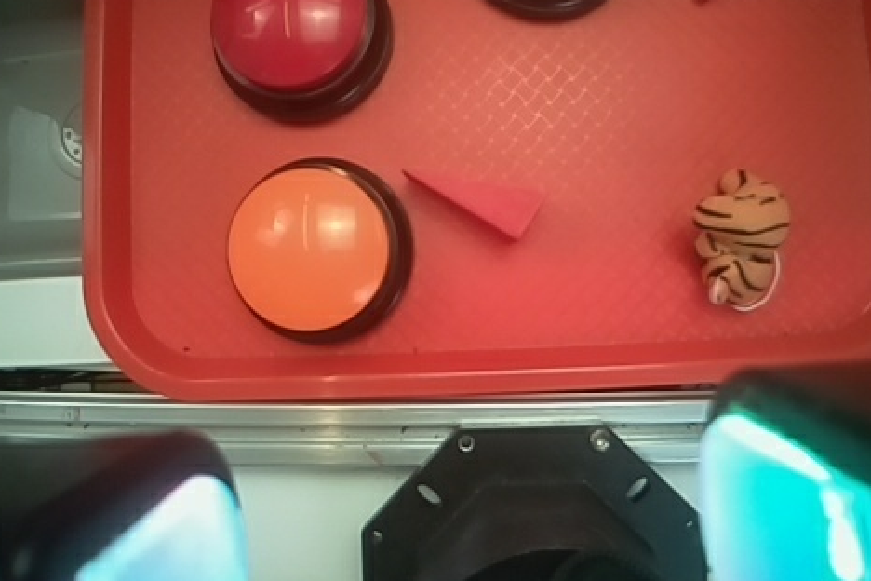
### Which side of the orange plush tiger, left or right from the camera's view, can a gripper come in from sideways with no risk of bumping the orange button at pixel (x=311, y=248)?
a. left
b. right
b

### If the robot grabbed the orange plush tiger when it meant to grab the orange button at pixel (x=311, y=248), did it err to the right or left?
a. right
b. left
a

